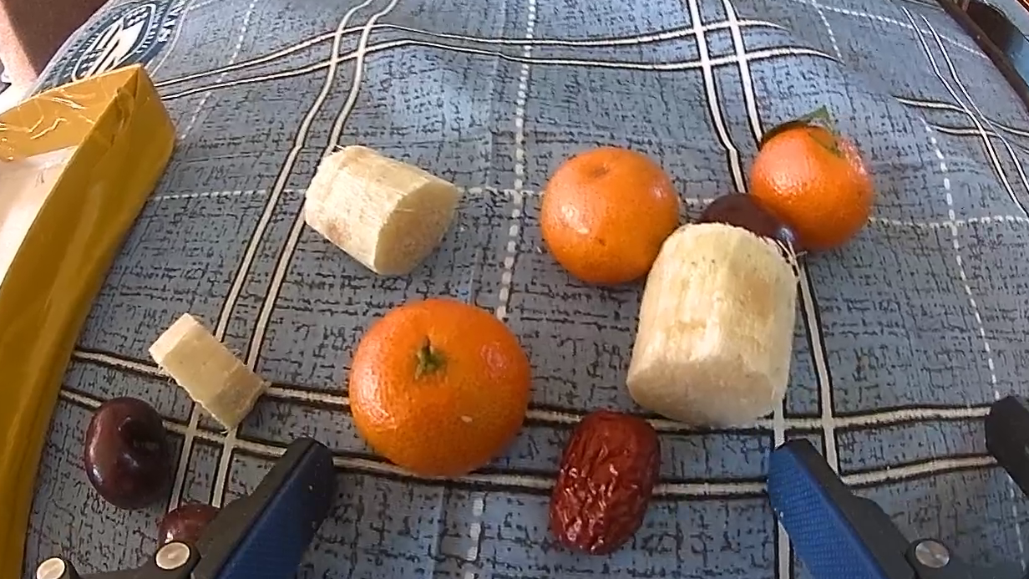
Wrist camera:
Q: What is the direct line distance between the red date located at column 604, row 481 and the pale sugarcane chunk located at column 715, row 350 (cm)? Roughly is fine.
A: 3
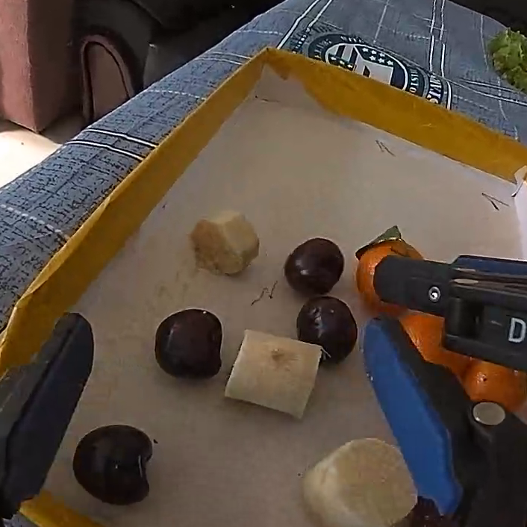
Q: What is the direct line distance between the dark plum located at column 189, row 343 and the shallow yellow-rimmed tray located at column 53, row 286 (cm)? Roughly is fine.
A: 6
